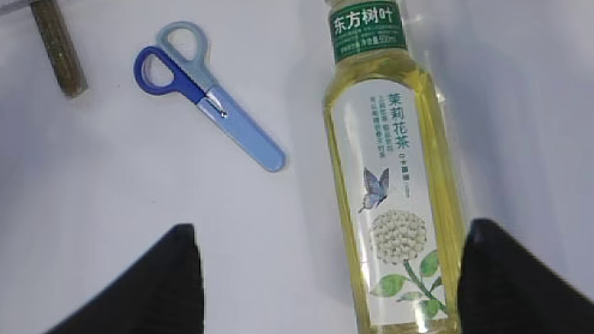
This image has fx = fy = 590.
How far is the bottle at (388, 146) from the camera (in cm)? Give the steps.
Physical span ≈ 6.0 cm
Endpoints: (330, 156), (446, 137)
Apparent span = sqrt((446 - 330)^2 + (156 - 137)^2) = 118 px
Distance = focal length * physical span / apparent span = 590 * 6.0 / 118 = 30.0 cm
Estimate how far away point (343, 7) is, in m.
0.317
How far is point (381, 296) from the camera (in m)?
0.282
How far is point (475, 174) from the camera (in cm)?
33.9
